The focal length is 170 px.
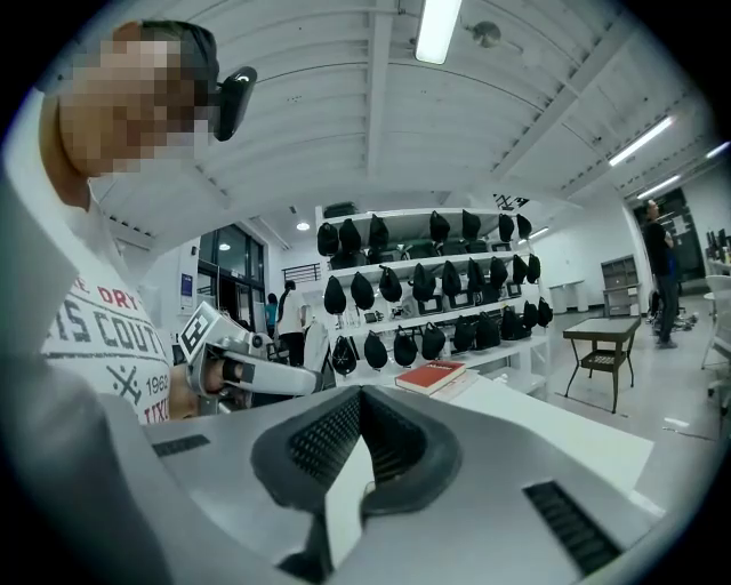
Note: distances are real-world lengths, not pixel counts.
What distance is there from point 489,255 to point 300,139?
2.063 meters

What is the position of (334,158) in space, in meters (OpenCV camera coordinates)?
(-0.365, -1.540, 1.638)

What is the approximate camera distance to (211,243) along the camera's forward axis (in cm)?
361.0

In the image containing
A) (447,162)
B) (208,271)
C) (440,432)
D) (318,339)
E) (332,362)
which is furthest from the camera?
(208,271)

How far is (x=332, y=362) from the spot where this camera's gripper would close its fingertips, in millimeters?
1054

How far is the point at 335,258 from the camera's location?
4.247 ft

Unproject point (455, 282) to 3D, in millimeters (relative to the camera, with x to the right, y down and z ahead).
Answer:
(633, -81, 1147)

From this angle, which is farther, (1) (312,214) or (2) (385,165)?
(1) (312,214)

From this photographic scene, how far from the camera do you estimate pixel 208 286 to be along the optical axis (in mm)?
3452

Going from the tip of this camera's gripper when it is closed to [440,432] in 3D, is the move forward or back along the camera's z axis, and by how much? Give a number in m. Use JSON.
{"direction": "back", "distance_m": 0.046}

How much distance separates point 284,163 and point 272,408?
228.8 centimetres

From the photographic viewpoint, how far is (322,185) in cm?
179.2

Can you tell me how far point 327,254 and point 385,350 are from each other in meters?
0.775

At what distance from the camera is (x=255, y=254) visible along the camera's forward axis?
18.684 feet

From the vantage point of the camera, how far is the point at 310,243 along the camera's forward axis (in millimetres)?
6774

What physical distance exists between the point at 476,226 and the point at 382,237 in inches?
30.91

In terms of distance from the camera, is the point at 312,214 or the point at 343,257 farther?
the point at 312,214

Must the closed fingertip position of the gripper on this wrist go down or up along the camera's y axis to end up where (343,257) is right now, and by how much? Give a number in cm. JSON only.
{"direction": "up", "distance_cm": 33.5}

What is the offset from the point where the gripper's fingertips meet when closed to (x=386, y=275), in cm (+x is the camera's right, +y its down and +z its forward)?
(14.4, -17.6, 105.0)

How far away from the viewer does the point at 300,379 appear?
0.151 metres

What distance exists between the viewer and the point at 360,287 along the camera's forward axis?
43.18 inches

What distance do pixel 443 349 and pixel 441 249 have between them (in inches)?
32.82

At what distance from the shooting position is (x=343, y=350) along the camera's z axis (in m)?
1.094

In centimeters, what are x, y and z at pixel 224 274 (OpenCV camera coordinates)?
(-382.6, -52.3, 386.4)

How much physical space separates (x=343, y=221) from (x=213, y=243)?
15.518ft

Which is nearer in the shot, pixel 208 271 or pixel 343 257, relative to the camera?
pixel 343 257

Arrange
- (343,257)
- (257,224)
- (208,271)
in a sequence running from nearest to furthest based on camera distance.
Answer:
(343,257) → (208,271) → (257,224)
